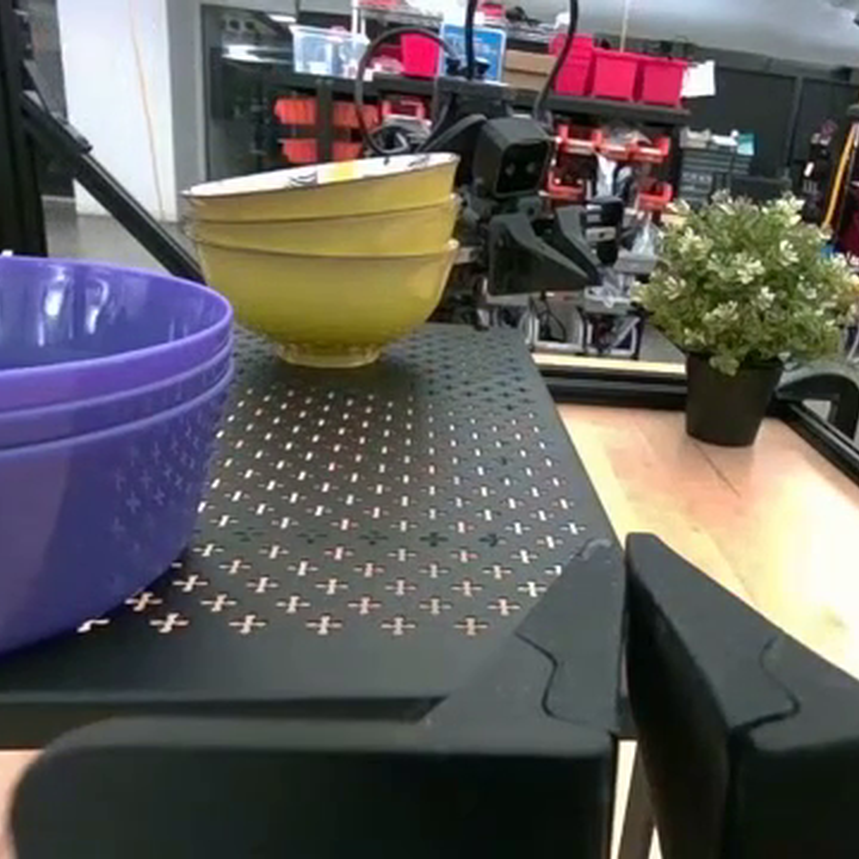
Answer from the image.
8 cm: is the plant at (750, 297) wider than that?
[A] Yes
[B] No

A

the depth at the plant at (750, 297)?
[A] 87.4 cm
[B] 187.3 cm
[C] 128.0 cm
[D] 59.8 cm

D

